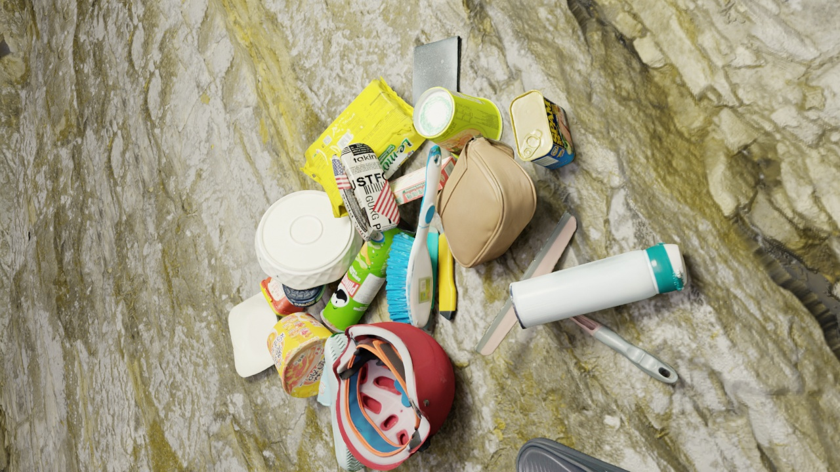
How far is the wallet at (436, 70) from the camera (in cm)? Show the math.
Edges: (457, 36), (414, 104)
Physical span ≈ 14.4 cm
Span in the image = √((457 - 414)² + (104 - 36)²) = 80 px
Focal length ≈ 600 px
Depth = focal length × physical span / span in the image = 600 × 14.4 / 80 = 108.0 cm
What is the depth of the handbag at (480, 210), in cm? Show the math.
Edges: (479, 136), (479, 264)
Physical span ≈ 19.3 cm
Span in the image = 264 - 136 = 128 px
Depth = focal length × physical span / span in the image = 600 × 19.3 / 128 = 90.5 cm
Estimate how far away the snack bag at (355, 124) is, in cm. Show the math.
Edges: (406, 102), (323, 189)
Physical span ≈ 22.2 cm
Span in the image = √((406 - 323)² + (189 - 102)²) = 120 px
Depth = focal length × physical span / span in the image = 600 × 22.2 / 120 = 111.0 cm
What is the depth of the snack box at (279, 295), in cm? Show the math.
Edges: (261, 280), (292, 313)
Physical span ≈ 9.1 cm
Span in the image = √((292 - 261)² + (313 - 280)²) = 45 px
Depth = focal length × physical span / span in the image = 600 × 9.1 / 45 = 121.3 cm
